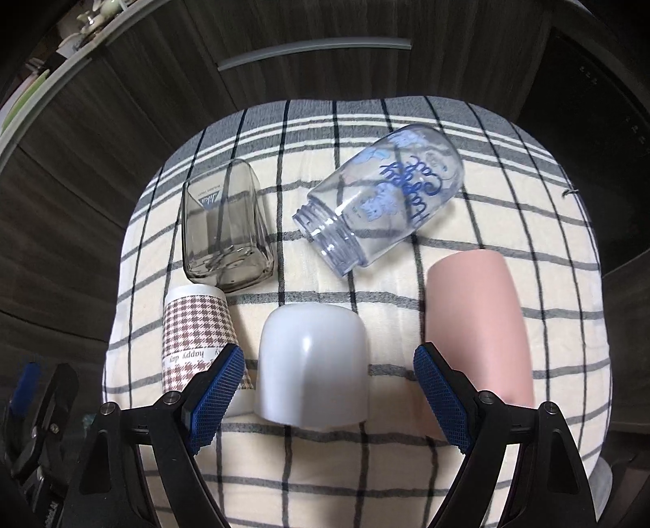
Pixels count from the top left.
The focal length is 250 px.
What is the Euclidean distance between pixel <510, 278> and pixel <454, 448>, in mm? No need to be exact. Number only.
133
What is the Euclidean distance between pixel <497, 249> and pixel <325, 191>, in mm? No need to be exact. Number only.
157
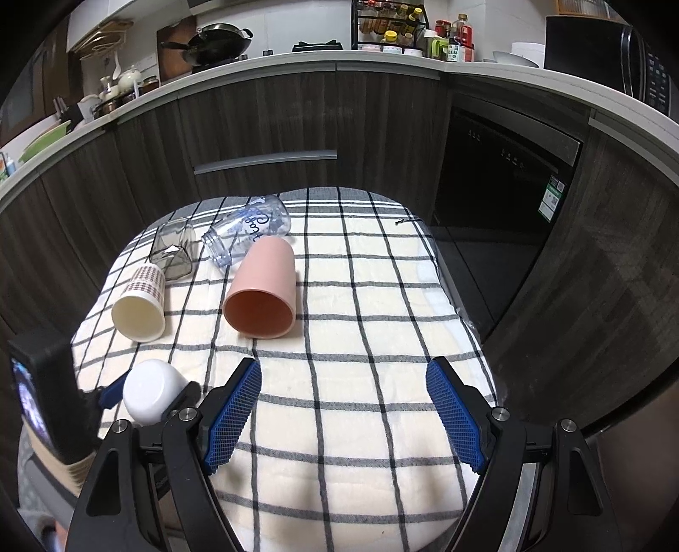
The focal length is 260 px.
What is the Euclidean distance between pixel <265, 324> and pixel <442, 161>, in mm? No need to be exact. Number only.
961
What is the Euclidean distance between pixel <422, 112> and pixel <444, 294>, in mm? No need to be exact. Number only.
796
